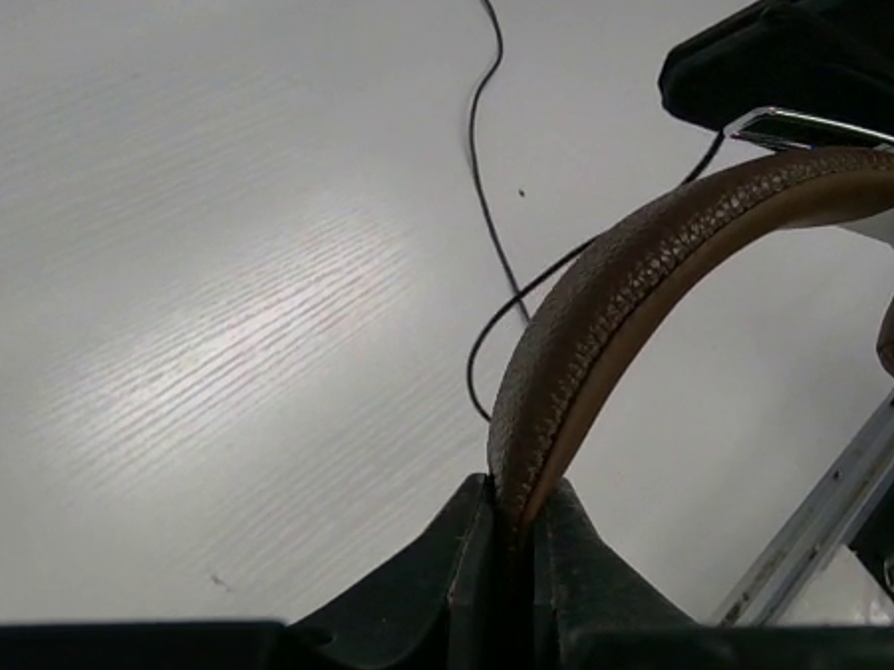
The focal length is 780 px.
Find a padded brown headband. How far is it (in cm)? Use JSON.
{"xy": [598, 315], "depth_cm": 12.4}
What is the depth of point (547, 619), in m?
0.079
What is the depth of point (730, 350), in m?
0.511
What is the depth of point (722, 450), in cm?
48.4
